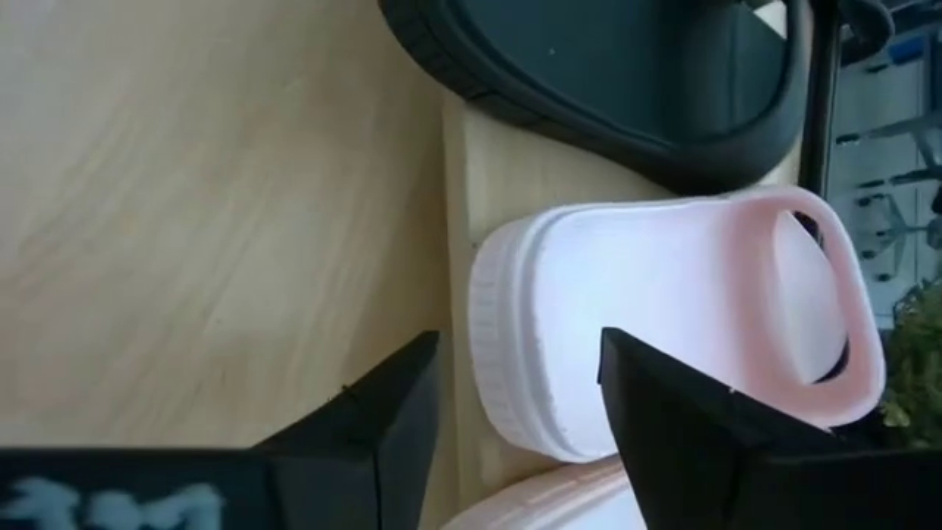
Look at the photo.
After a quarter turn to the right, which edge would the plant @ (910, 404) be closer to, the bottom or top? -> bottom
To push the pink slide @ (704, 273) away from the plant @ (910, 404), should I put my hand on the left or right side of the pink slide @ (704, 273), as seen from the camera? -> right
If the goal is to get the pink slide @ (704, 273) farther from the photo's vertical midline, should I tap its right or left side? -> left
